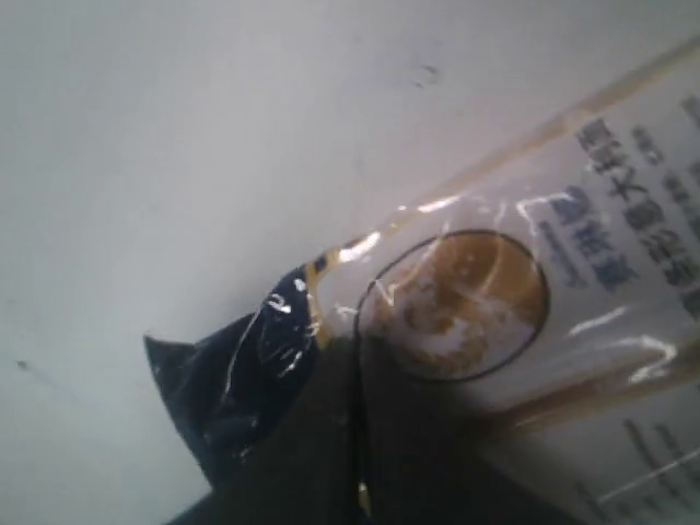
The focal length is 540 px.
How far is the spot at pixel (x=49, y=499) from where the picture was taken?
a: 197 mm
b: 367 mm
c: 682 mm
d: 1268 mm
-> a
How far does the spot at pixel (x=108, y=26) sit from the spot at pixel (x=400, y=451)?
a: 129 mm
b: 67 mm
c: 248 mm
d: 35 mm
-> a
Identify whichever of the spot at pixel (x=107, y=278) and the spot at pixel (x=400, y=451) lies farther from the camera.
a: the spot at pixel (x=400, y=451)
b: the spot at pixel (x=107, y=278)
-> b
